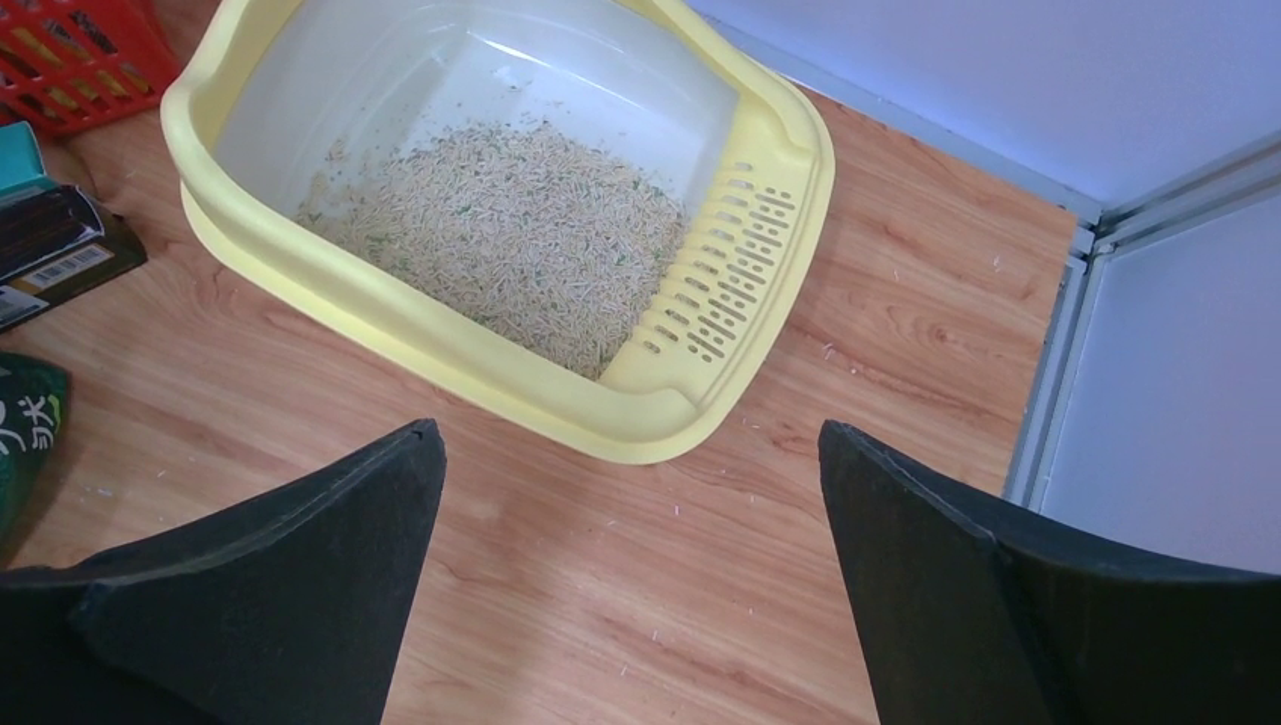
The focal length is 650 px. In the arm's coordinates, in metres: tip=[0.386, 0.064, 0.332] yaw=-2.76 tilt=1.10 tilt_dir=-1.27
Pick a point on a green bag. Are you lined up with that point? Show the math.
Green bag: pixel (33, 381)
Going straight down, the gripper lands at: (559, 482)
Offset right in the image ≈ -0.331 m
Offset up in the image ≈ 0.061 m
Image right, in the arm's axes = (cos(yaw), sin(yaw)) = (cos(-2.76), sin(-2.76)) = (-0.928, -0.372)
Image up, in the arm's axes = (-sin(yaw), cos(yaw)) = (0.372, -0.928)
Move = offset right × image right + offset up × image up = -0.331 × (-0.928, -0.372) + 0.061 × (0.372, -0.928) = (0.330, 0.067) m
Target = tip + move = (0.386, 0.064) + (0.330, 0.067) = (0.716, 0.131) m
Length of the move = √(0.330² + 0.067²) = 0.337 m
Lined up (within 0.02 m)? 0.337 ≥ 0.02, so no
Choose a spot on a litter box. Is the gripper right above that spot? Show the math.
Litter box: pixel (313, 74)
Going straight down, the gripper lands at: (559, 482)
Offset right in the image ≈ -0.174 m
Offset up in the image ≈ 0.268 m
Image right, in the arm's axes = (cos(yaw), sin(yaw)) = (cos(-2.76), sin(-2.76)) = (-0.928, -0.372)
Image up, in the arm's axes = (-sin(yaw), cos(yaw)) = (0.372, -0.928)
Move = offset right × image right + offset up × image up = -0.174 × (-0.928, -0.372) + 0.268 × (0.372, -0.928) = (0.261, -0.184) m
Target = tip + move = (0.386, 0.064) + (0.261, -0.184) = (0.647, -0.120) m
Length of the move = √(0.261² + (-0.184)²) = 0.319 m
Lined up (within 0.02 m)? 0.319 ≥ 0.02, so no
